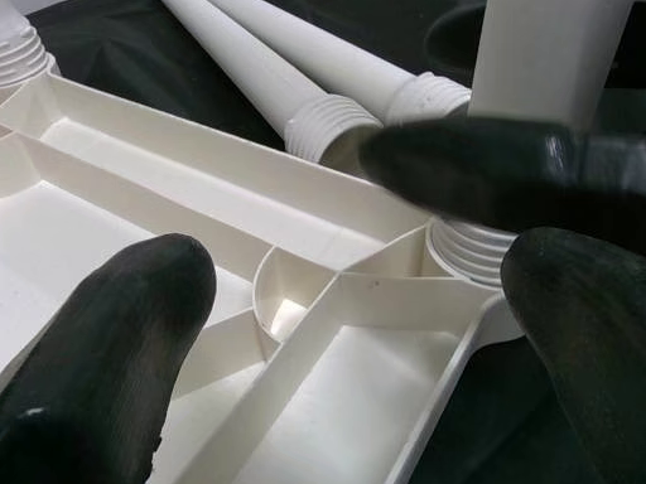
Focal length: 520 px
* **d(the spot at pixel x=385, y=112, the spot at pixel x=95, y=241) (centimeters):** 15.2
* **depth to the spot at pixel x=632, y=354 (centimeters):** 6.6
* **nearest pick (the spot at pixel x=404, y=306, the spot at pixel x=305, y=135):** spot at pixel x=404, y=306
